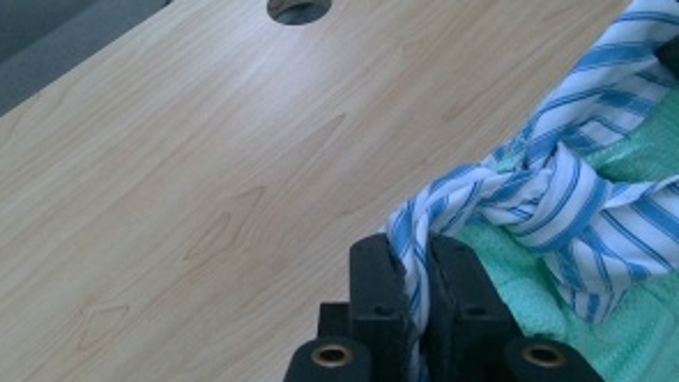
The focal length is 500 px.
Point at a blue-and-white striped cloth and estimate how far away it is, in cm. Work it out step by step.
Position in the image: (613, 233)
Edges: (500, 148), (626, 288)
Size in pixels = √((626 - 500)² + (288 - 148)²) = 188 px
Real size ≈ 4.1 cm
Distance = focal length × real size / size in pixels = 500 × 4.1 / 188 = 10.9 cm
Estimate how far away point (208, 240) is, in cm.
27.9
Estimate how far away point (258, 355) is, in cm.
24.6
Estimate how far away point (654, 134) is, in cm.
11.9
